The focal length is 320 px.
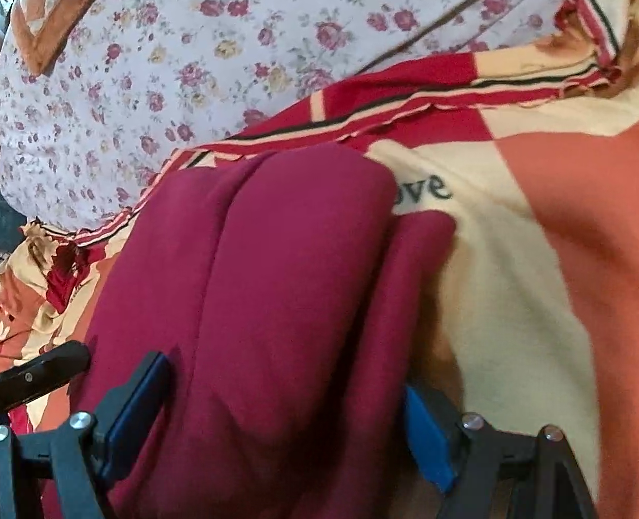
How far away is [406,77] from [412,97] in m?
0.018

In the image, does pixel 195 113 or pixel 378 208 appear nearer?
pixel 378 208

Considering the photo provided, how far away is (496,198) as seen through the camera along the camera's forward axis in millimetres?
139

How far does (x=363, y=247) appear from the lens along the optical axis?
0.106 metres

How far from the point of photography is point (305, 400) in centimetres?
8.4

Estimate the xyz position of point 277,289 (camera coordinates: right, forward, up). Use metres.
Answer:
(-0.013, 0.099, -0.009)

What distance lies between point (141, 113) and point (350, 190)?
339 mm

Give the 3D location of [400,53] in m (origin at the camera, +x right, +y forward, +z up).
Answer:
(0.073, 0.213, 0.168)

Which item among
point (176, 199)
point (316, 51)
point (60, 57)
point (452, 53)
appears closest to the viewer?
point (176, 199)

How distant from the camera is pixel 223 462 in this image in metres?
0.076

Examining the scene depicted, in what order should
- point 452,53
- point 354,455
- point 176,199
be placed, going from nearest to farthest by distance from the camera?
point 354,455
point 176,199
point 452,53

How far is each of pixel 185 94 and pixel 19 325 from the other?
1.805ft

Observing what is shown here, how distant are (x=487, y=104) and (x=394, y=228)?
157 mm

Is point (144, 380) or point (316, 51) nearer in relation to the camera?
point (144, 380)

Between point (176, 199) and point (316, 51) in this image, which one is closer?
point (176, 199)

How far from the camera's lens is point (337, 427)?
89 millimetres

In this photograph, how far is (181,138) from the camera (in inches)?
12.50

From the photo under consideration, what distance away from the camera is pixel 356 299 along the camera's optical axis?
0.101 metres

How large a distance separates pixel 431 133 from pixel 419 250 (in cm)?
12.3

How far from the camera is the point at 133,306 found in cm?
13.4

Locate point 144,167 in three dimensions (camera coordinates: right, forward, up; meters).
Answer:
(-0.226, 0.356, 0.125)

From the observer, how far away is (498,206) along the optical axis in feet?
0.445

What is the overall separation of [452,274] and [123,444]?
0.138 metres
